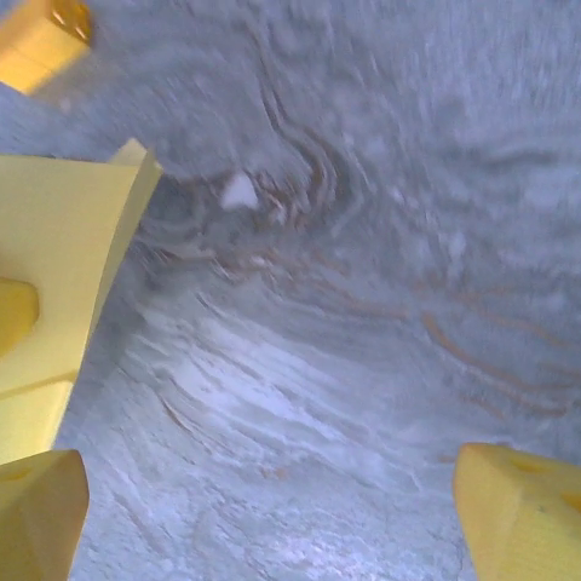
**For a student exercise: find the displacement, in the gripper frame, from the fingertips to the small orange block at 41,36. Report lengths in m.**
0.146 to the left / 0.092 up / 0.279 forward

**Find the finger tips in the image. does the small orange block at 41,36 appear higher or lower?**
higher

